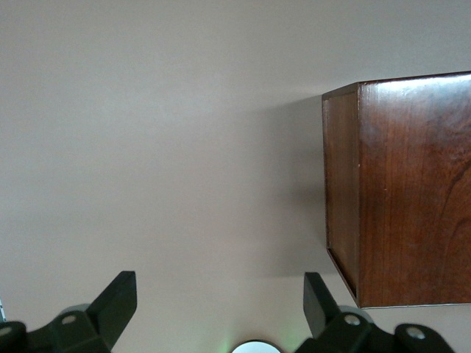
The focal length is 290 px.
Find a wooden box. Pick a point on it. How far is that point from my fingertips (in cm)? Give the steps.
Where the fingertips would meet: at (219, 287), depth: about 16.4 cm
Wooden box: at (398, 132), depth: about 38.7 cm
Ahead = object depth - fingertip depth = 38.7 - 16.4 = 22.3 cm
Right of the fingertips: about 23.0 cm
Down from the fingertips: about -12.6 cm
Total distance = sqrt(ahead^2 + right^2 + down^2) = sqrt(22.3^2 + 23.0^2 + (-12.6)^2) = 34.4 cm
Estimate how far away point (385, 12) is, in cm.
54.7
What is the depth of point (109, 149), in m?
0.636
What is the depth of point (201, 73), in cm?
59.1
